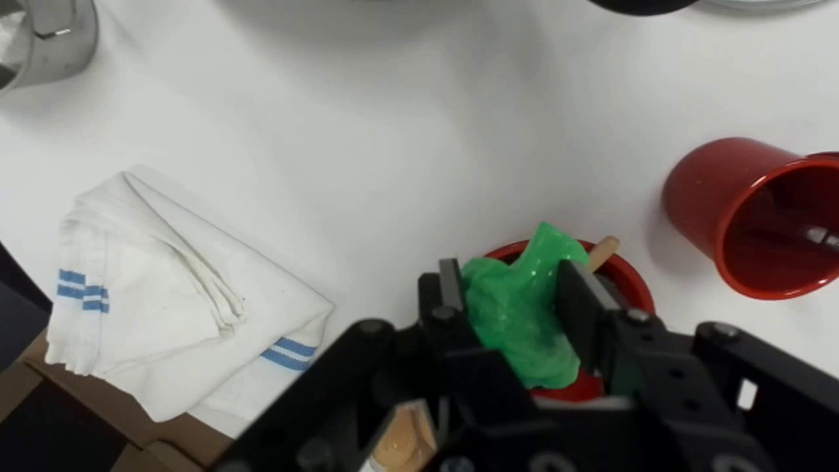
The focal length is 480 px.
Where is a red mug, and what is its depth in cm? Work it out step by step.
Pixel: (752, 228)
Edge pixels: (750, 139), (750, 296)
Apparent size = 296 - 139 = 157 px
Real size ≈ 10.4 cm
Depth = focal length * real size / apparent size = 480 * 10.4 / 157 = 31.8 cm
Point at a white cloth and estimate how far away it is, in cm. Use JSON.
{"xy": [179, 303], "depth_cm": 37.4}
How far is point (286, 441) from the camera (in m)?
0.09
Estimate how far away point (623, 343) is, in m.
0.11
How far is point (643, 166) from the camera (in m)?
0.35
